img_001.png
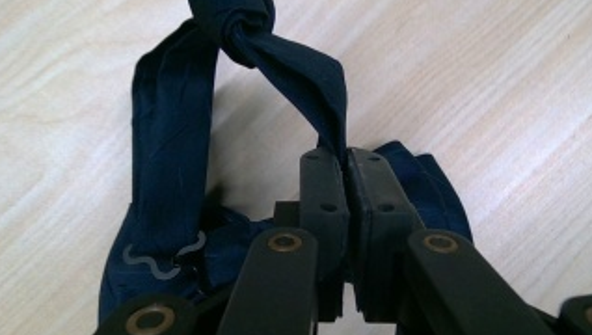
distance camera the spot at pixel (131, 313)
~0.062 meters
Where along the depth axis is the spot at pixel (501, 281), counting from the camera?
~0.063 meters
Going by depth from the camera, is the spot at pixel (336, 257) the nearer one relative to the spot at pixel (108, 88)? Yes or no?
Yes
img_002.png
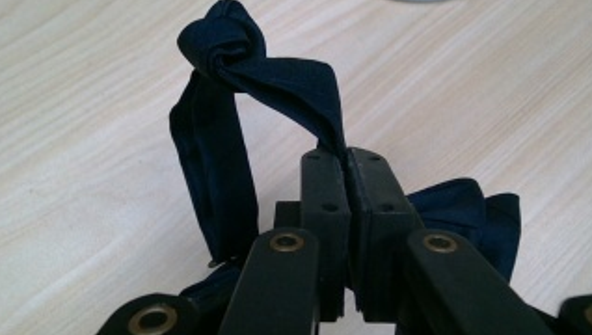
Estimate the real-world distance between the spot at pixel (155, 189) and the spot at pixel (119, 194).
~0.017 meters
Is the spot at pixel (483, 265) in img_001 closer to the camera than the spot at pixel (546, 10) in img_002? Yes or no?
Yes
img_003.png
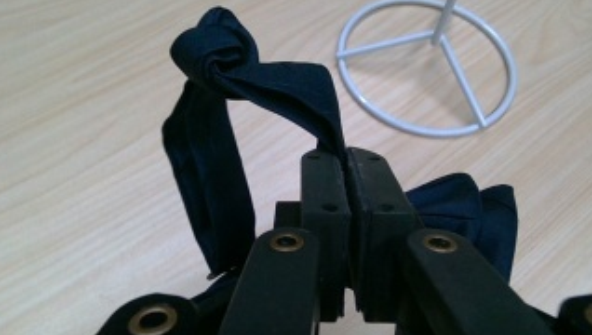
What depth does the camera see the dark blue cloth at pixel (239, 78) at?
~0.112 meters
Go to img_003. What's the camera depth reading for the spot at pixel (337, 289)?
~0.084 meters
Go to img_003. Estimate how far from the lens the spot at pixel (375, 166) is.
~0.108 meters
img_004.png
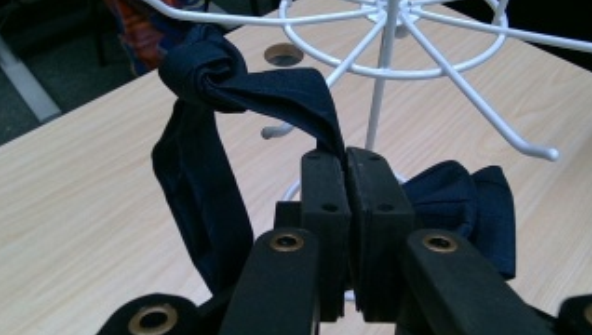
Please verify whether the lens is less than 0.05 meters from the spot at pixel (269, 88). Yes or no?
No
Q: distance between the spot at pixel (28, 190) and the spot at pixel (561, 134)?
~0.532 meters
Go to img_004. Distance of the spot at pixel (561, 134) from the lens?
~0.419 meters
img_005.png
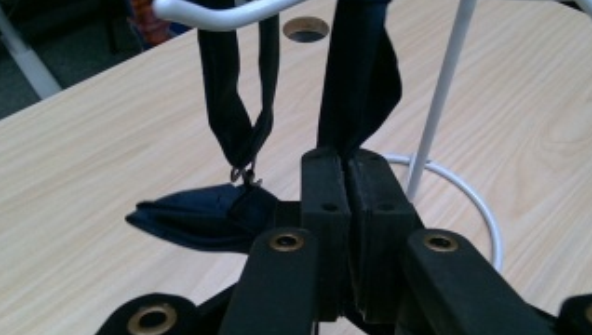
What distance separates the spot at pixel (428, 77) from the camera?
~0.383 meters
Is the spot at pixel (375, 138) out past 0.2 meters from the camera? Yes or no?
Yes
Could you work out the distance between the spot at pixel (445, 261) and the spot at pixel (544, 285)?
~0.233 meters
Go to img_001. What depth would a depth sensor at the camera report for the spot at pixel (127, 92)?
~0.155 meters
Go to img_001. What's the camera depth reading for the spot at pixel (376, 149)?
~0.146 meters
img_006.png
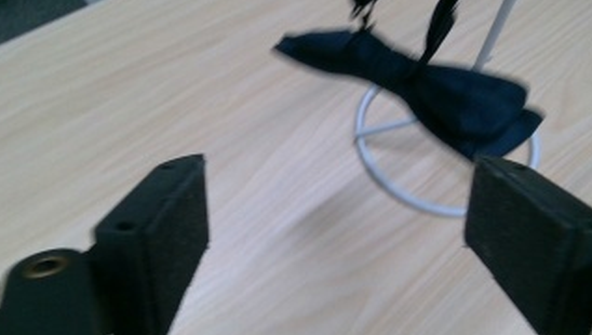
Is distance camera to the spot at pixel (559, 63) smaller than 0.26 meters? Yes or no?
No
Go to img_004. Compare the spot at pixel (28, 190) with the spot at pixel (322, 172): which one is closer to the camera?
The spot at pixel (322, 172)
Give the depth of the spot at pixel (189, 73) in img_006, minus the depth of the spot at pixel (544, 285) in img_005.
0.100 meters
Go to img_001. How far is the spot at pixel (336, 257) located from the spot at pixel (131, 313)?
~0.041 meters
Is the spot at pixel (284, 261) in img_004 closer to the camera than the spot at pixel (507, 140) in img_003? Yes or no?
Yes
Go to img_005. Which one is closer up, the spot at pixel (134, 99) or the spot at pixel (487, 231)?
The spot at pixel (487, 231)
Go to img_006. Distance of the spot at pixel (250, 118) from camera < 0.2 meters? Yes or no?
No
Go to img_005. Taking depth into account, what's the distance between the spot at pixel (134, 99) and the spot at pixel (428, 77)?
~0.274 meters
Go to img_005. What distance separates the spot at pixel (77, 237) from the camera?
~0.285 meters
